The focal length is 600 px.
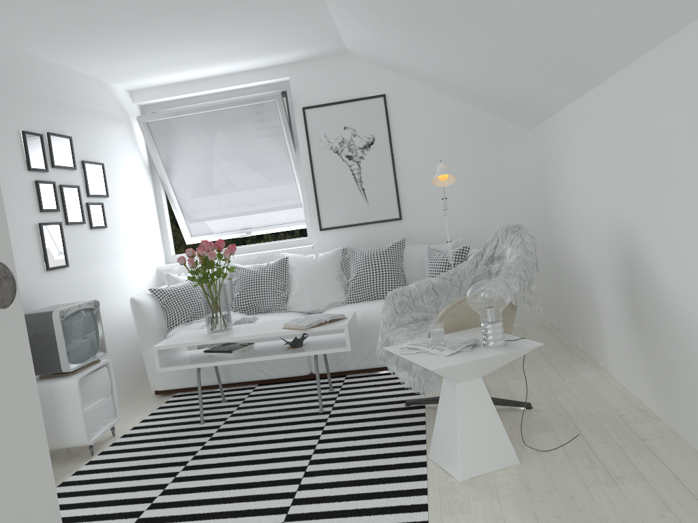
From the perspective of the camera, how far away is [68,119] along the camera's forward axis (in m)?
4.31

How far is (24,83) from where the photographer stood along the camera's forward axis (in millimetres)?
3867

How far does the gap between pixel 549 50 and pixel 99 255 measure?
337 centimetres

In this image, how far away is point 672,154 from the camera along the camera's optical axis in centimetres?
233

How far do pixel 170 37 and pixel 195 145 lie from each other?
144cm

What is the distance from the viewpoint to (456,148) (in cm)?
509

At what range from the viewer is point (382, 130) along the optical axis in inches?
202

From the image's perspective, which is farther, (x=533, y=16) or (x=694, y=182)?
(x=533, y=16)

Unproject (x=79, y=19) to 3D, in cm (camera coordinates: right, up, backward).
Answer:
(-157, 141, -352)

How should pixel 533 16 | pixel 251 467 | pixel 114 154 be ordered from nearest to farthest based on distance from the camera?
pixel 533 16 < pixel 251 467 < pixel 114 154

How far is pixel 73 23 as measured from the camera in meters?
3.58

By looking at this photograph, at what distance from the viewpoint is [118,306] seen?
4.68 metres

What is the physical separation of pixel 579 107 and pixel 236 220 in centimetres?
341

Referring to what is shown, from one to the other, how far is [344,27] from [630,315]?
8.83 ft

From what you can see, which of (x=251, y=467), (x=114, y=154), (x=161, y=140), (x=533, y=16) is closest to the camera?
(x=533, y=16)

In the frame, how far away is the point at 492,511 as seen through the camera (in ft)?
7.25

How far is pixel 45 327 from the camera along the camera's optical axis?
10.8 ft

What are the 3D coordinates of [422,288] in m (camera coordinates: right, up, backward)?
(0.43, -0.16, -3.52)

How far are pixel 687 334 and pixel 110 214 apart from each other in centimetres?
402

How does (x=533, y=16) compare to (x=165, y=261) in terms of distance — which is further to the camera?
(x=165, y=261)

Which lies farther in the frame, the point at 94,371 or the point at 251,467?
the point at 94,371

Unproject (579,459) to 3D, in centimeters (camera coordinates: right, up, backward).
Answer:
(96, -83, -253)

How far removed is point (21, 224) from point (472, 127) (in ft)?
11.3
